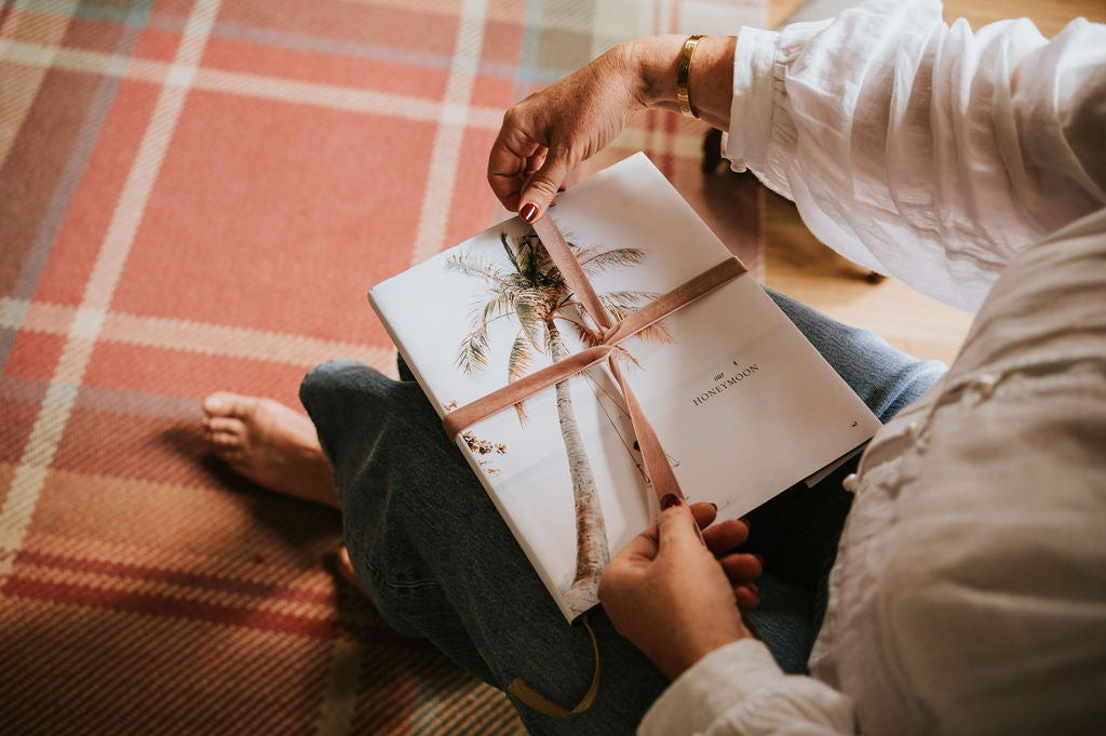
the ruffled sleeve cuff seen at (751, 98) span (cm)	10.1
